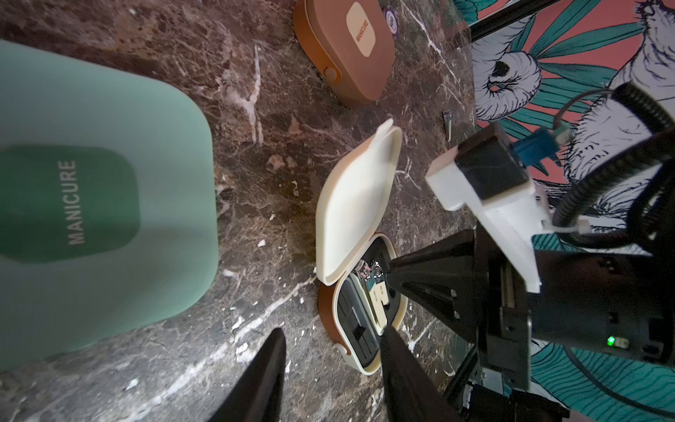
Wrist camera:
Input: Please find the distance between the lid seen at column 336, row 207 and the gripper's fingertips. A rough figure will do. Tell me briefly.
Output: 7cm.
Input: If you want to line up with the brown case seen at column 343, row 34, is it a left or a right move? Tell me briefly.
Output: Right, as far as I can tell.
Input: depth of the brown case seen at column 343, row 34
A rough figure will do. Tell me briefly.
Output: 21cm or so.
Input: Are the gripper fingertips closer than 4cm to the mint green case seen at column 109, row 235? Write 1 for yes and 0 for no.
Output: 0
